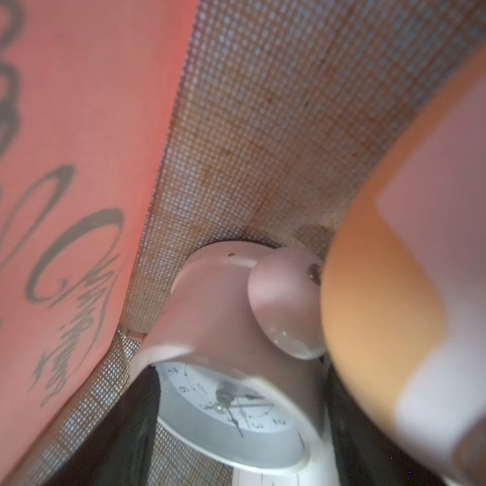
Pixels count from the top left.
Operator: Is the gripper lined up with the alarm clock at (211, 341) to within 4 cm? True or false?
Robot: True.
